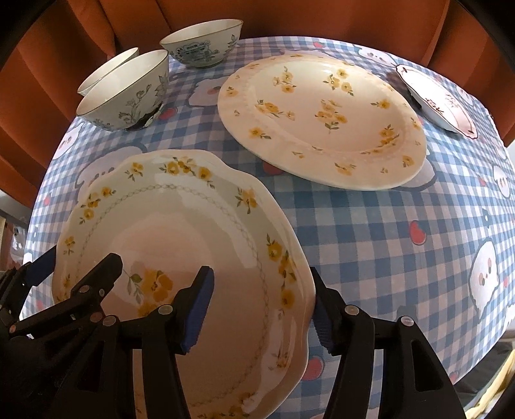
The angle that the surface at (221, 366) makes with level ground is 14 deg.
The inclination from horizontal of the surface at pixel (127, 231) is 12 deg.
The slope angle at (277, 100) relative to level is 16 deg.
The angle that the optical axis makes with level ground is 67 deg.
